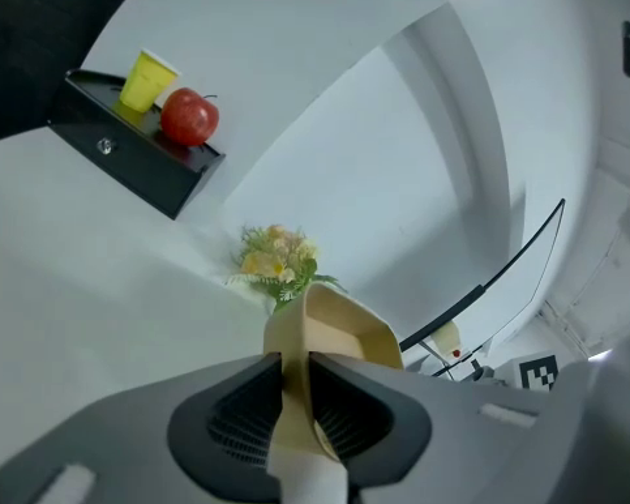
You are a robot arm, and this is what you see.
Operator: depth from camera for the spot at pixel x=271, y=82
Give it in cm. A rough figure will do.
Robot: I'd say 26cm.
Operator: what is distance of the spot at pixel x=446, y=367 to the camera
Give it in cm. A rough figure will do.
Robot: Depth: 146cm.
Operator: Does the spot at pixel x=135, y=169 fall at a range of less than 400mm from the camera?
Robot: yes
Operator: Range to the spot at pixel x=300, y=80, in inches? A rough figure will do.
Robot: Roughly 11in.
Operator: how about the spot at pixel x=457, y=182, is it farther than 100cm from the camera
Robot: no
